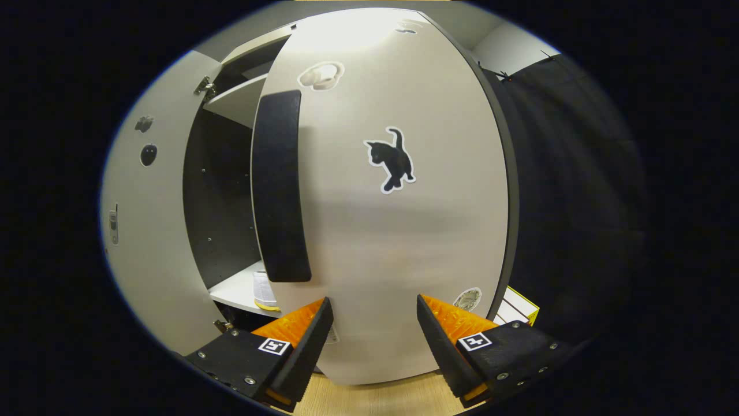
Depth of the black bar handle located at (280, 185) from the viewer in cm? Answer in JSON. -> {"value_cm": 10.1}
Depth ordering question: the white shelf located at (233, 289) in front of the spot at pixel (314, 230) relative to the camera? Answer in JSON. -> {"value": false}
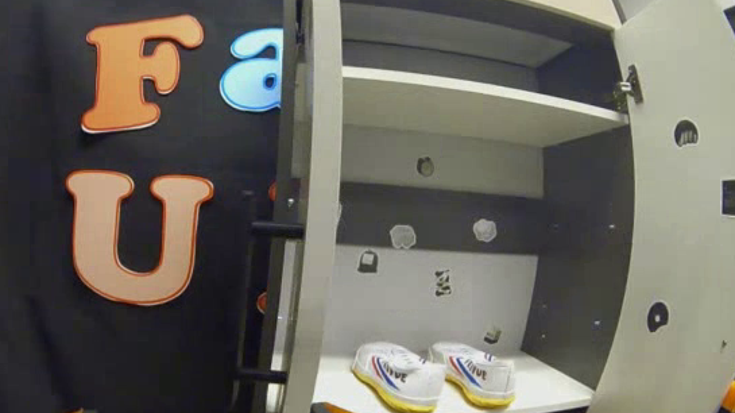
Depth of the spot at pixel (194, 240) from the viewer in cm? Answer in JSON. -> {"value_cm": 78.8}
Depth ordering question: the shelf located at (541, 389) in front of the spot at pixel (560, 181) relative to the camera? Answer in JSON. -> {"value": true}
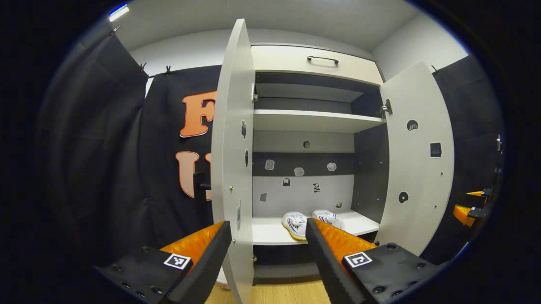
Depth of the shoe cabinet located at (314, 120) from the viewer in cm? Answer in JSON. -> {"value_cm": 53.4}
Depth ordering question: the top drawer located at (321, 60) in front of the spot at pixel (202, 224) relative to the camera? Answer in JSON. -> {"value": true}
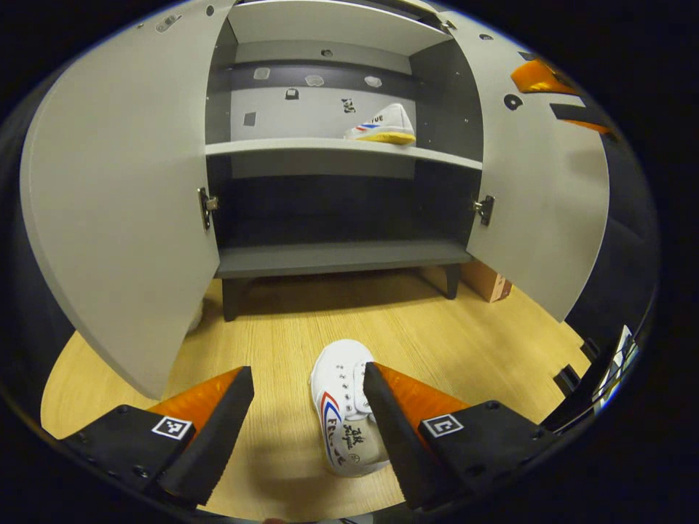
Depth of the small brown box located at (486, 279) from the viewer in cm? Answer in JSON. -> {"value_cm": 47.4}
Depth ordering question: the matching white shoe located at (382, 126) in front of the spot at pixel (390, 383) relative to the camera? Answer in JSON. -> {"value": false}
